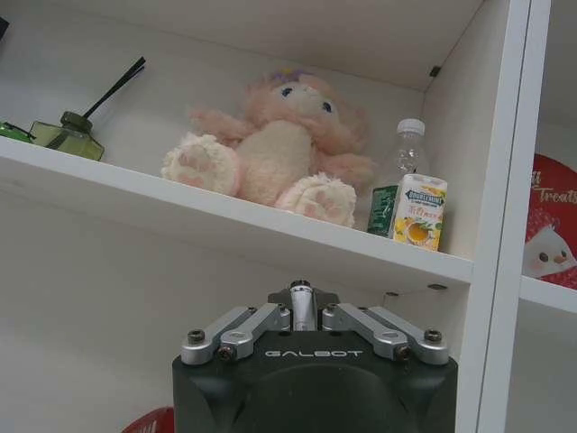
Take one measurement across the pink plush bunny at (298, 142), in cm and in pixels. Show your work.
True size ≈ 23.4 cm
Opposite edges: (193, 115), (371, 162)
Size in the image = √((371 - 193)² + (162 - 115)²) = 184 px
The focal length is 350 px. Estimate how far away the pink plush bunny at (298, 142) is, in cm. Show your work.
Distance from the camera = focal length · true size / size in the image = 350 · 23.4 / 184 = 44.5 cm
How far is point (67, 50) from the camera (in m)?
0.594
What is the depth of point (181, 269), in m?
0.517
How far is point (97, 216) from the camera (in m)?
0.512
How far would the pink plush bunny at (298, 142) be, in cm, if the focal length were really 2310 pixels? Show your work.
Distance from the camera = focal length · true size / size in the image = 2310 · 23.4 / 184 = 293.8 cm
